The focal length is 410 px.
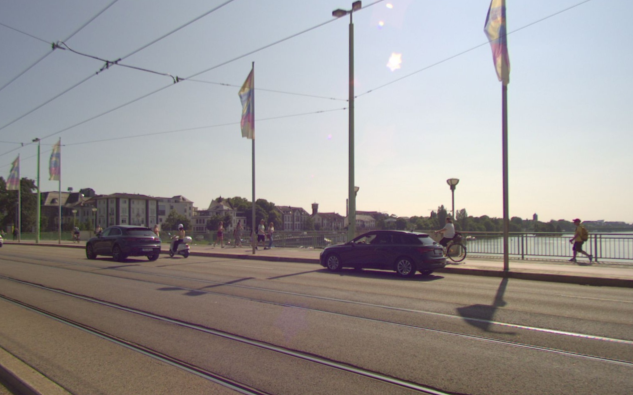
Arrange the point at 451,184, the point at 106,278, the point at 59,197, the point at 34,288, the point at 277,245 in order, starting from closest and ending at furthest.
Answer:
the point at 34,288
the point at 106,278
the point at 451,184
the point at 277,245
the point at 59,197

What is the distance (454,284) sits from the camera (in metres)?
11.0

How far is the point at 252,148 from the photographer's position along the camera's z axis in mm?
21481

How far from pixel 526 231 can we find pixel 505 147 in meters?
5.35

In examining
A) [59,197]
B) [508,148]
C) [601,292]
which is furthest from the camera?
[59,197]

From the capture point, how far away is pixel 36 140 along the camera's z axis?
4095cm

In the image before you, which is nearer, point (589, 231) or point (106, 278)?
point (106, 278)

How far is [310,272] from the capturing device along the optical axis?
1420 centimetres

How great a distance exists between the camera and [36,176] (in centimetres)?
4114

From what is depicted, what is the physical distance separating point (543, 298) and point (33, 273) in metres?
13.7

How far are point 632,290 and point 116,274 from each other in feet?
45.4

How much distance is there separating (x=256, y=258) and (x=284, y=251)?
11.1 feet

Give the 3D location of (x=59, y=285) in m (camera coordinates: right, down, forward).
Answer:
(-6.12, 2.04, 9.32)

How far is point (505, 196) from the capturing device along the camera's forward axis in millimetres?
13964

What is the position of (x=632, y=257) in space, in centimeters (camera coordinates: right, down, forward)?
(1142, 215, 1566)

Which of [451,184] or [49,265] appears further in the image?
[451,184]

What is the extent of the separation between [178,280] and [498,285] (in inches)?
323

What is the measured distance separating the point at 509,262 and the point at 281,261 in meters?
9.41

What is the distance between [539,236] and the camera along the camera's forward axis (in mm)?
17440

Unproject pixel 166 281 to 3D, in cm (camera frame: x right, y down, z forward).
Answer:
(-389, 211, 1034)

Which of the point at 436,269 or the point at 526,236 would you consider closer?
the point at 436,269

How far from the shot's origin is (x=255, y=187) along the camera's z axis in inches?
842

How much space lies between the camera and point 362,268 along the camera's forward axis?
13.3 meters
